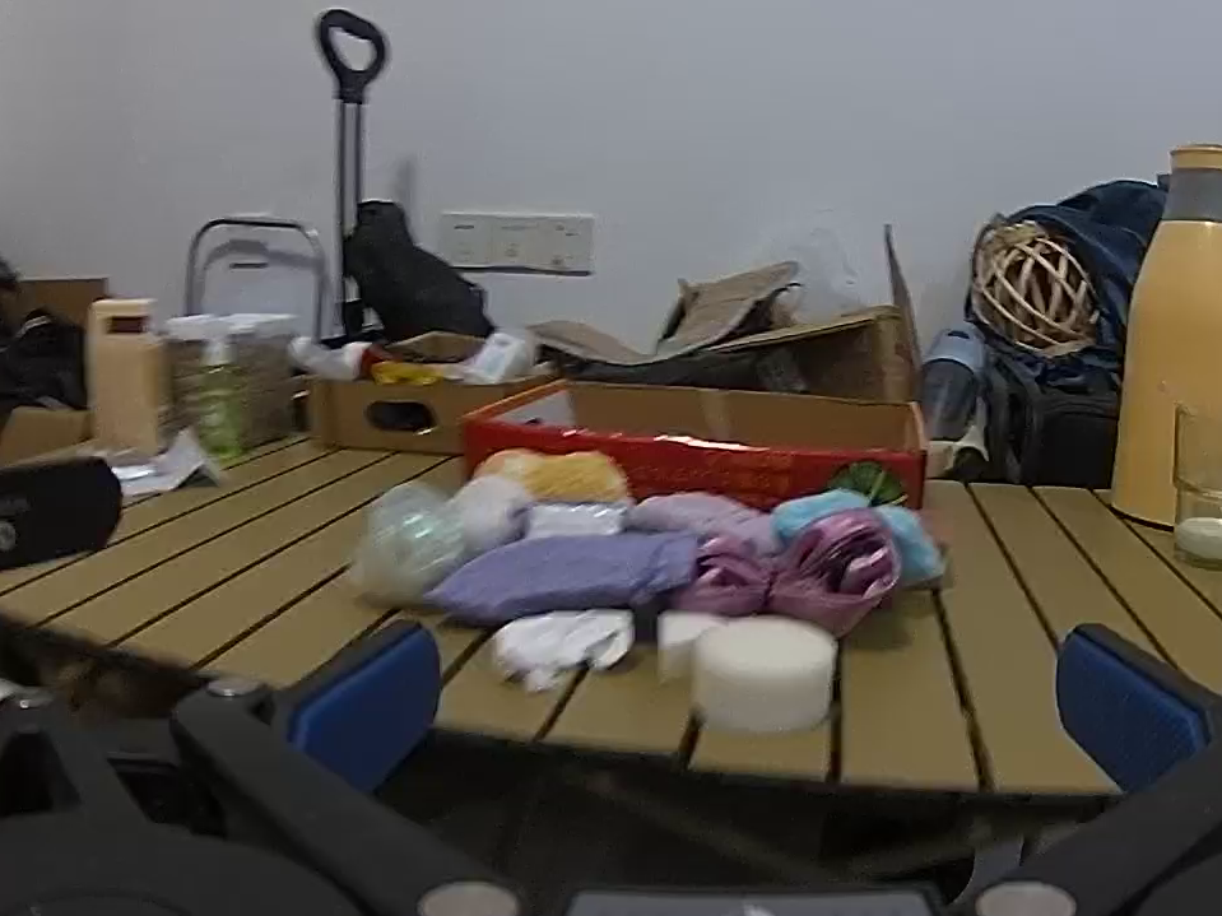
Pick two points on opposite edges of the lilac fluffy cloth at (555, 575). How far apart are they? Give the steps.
Real span ≈ 13.7 cm
Edge pixels: (434, 591), (695, 557)
Span in the image = √((695 - 434)² + (591 - 557)²) = 263 px
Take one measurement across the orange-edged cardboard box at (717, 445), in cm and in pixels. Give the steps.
Real span ≈ 32.9 cm
Edge pixels: (461, 427), (924, 461)
Span in the image = √((924 - 461)² + (461 - 427)²) = 464 px
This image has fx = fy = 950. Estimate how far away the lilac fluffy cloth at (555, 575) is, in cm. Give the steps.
Distance from the camera = focal length × real span / span in the image = 950 × 13.7 / 263 = 49.5 cm
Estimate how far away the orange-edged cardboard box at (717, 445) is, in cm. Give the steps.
Distance from the camera = focal length × real span / span in the image = 950 × 32.9 / 464 = 67.4 cm
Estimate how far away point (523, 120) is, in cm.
143.2
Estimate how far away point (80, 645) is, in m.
0.39
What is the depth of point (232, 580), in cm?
49.9
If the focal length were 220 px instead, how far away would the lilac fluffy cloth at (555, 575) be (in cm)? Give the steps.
Distance from the camera = focal length × real span / span in the image = 220 × 13.7 / 263 = 11.5 cm
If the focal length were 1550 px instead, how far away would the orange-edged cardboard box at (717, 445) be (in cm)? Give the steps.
Distance from the camera = focal length × real span / span in the image = 1550 × 32.9 / 464 = 109.9 cm
